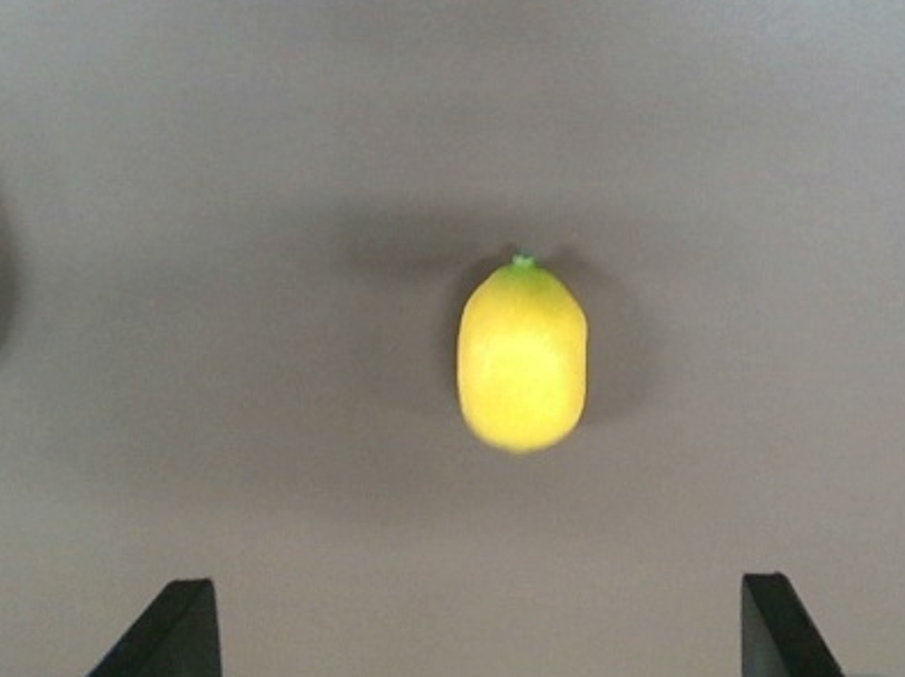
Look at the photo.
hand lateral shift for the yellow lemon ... 0.5 cm right
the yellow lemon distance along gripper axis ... 22.3 cm
